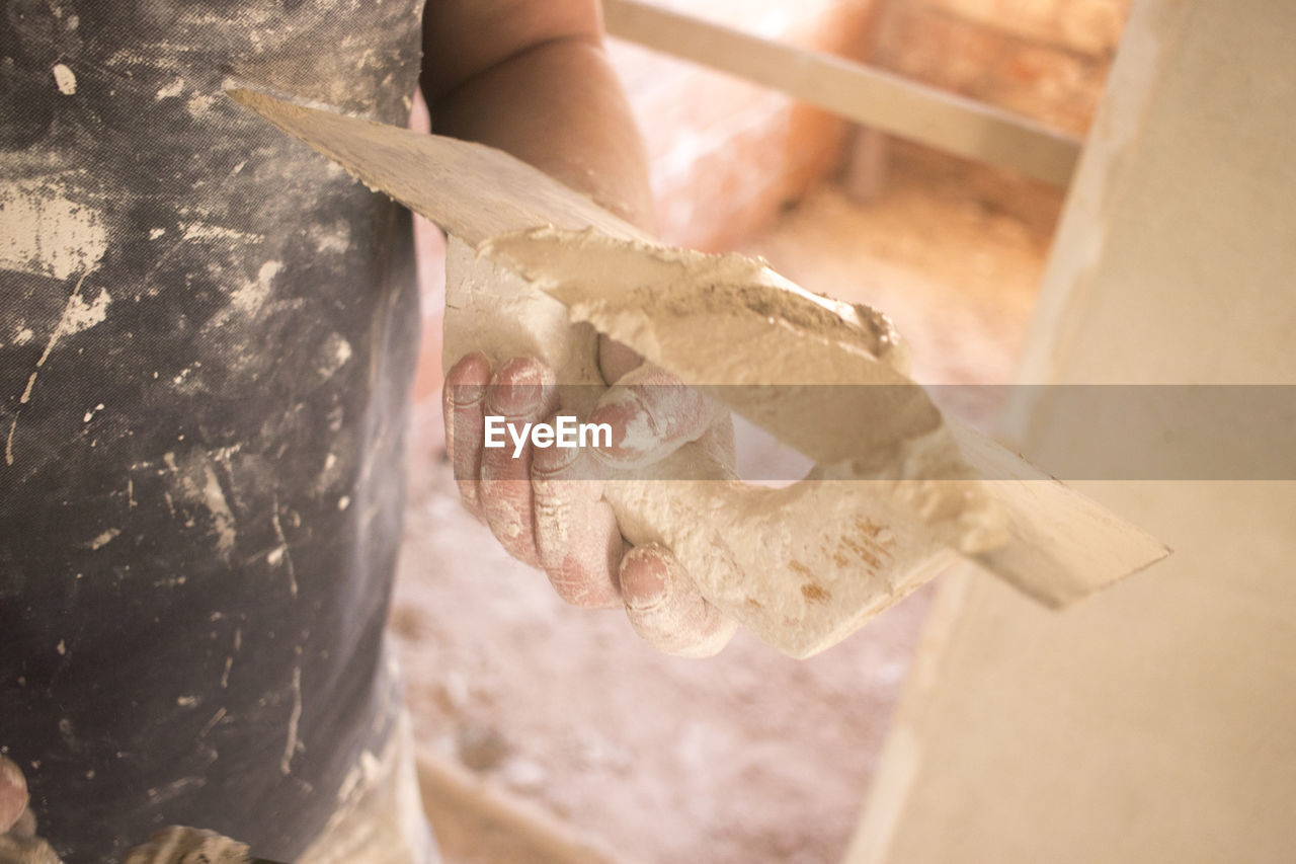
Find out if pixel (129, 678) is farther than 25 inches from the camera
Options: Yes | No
No

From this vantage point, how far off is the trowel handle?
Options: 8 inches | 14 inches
14 inches

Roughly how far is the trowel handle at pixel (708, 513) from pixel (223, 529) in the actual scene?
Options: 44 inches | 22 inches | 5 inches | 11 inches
5 inches

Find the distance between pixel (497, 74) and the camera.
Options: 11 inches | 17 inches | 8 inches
17 inches

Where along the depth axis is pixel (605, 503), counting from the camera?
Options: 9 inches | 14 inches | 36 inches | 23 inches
14 inches

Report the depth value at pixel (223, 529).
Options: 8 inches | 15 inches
15 inches

